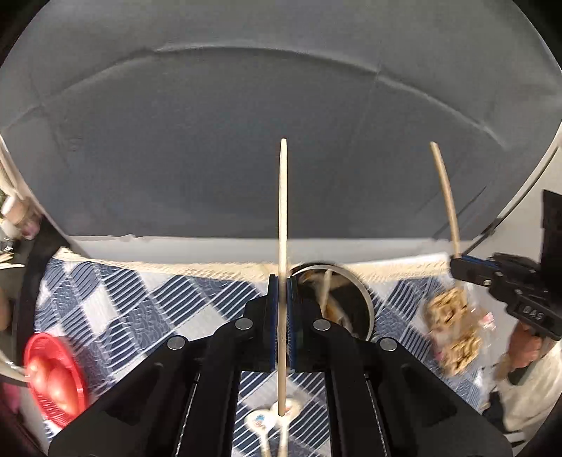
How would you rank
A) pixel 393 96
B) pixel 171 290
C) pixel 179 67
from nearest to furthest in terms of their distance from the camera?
1. pixel 179 67
2. pixel 393 96
3. pixel 171 290

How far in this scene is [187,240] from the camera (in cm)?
36.9

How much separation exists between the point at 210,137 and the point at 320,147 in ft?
0.399

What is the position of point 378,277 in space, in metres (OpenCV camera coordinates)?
(0.193, 0.096, 0.389)

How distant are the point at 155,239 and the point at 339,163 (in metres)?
0.340

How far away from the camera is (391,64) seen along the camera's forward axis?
142mm

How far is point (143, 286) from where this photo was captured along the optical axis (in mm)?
303

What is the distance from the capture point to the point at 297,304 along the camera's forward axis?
9.2 cm

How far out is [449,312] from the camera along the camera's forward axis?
0.315 metres

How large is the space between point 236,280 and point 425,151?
347 mm

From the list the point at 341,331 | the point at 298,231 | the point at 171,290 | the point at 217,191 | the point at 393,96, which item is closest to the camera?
the point at 341,331

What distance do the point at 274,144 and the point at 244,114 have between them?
0.049 m

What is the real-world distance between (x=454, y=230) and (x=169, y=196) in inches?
13.21

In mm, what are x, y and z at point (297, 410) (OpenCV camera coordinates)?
(25, 269, 235)

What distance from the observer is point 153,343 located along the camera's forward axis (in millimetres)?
256

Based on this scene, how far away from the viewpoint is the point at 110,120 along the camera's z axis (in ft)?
0.520

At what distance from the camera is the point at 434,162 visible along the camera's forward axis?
0.808 ft

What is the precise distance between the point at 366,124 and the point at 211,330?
13.59 inches

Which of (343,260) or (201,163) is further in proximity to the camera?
(343,260)

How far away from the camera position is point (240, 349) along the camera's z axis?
0.235 ft

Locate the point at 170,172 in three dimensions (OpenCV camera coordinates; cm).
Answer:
(-13.8, -7.0, 24.0)

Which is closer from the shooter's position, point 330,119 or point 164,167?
point 330,119
